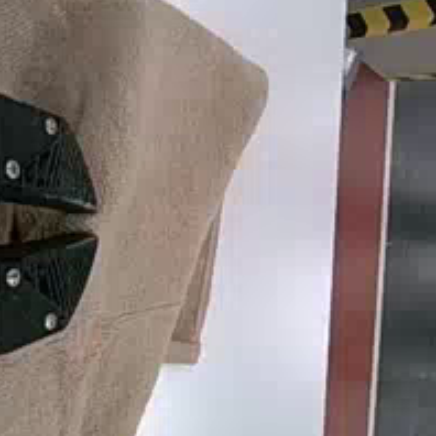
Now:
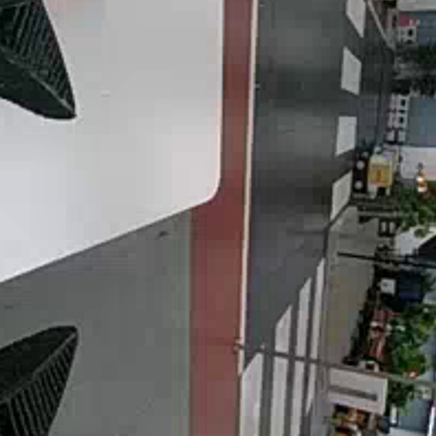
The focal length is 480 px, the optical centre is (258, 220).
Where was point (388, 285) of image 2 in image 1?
out of view
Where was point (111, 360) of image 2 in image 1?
out of view
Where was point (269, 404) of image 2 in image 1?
out of view
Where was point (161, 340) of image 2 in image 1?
out of view
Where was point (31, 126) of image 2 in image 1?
out of view
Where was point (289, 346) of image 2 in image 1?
out of view
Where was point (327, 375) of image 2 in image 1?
out of view
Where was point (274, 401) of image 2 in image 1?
out of view
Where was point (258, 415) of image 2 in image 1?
out of view
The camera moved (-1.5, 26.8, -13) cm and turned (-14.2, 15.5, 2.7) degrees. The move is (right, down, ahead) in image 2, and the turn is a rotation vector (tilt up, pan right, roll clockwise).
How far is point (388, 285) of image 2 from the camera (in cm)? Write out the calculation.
Match in image 1: out of view, so can't triangulate
Estimated depth: about 1397.0 cm
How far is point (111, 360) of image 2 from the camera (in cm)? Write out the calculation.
Match in image 1: out of view, so can't triangulate
Estimated depth: about 207.6 cm
